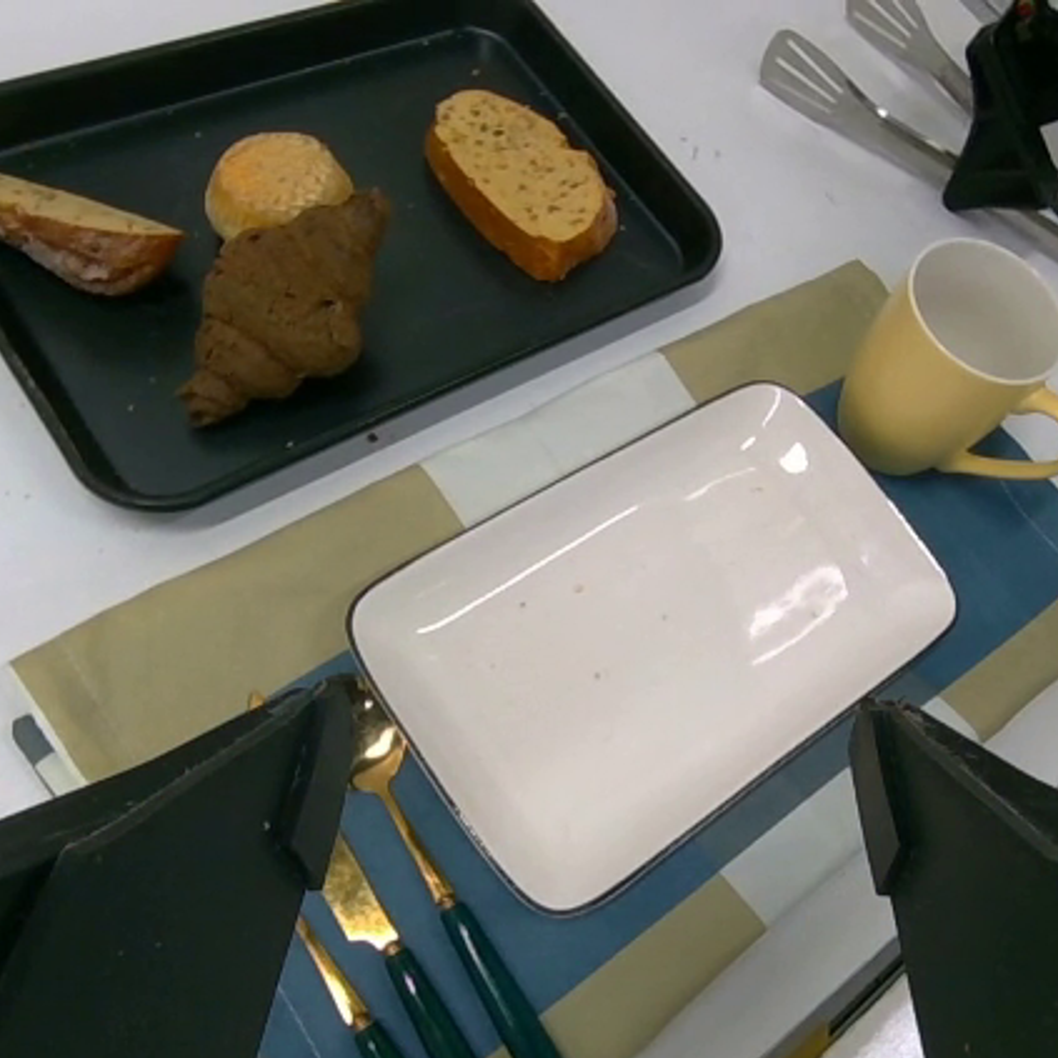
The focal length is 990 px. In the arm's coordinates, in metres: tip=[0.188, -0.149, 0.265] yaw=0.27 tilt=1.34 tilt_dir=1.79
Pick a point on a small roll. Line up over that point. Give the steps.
Small roll: at (271, 176)
Where the gripper would land: (457, 932)
Gap right in the picture: about -0.118 m
Gap up in the picture: about 0.321 m
Picture right, in the arm's axes = (cos(yaw), sin(yaw)) = (cos(0.27), sin(0.27)) = (0.964, 0.267)
Picture up, in the arm's axes = (-sin(yaw), cos(yaw)) = (-0.267, 0.964)
Move = gap right * picture right + gap up * picture up = -0.118 * (0.964, 0.267) + 0.321 * (-0.267, 0.964) = (-0.199, 0.278) m
New position = tip + move = (0.188, -0.149) + (-0.199, 0.278) = (-0.011, 0.129) m
Distance to move = sqrt((-0.199)^2 + 0.278^2) = 0.342 m
Lined up already (within 0.02 m)? 0.342 >= 0.02, so no
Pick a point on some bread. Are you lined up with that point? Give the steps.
Bread: at (526, 188)
Where the gripper would land: (457, 932)
Gap right in the picture: about 0.000 m
Gap up in the picture: about 0.363 m
Picture right, in the arm's axes = (cos(yaw), sin(yaw)) = (cos(0.27), sin(0.27)) = (0.964, 0.267)
Picture up, in the arm's axes = (-sin(yaw), cos(yaw)) = (-0.267, 0.964)
Move = gap right * picture right + gap up * picture up = 0.000 * (0.964, 0.267) + 0.363 * (-0.267, 0.964) = (-0.097, 0.350) m
New position = tip + move = (0.188, -0.149) + (-0.097, 0.350) = (0.091, 0.201) m
Distance to move = sqrt((-0.097)^2 + 0.350^2) = 0.363 m
Lined up (within 0.02 m)? 0.363 >= 0.02, so no
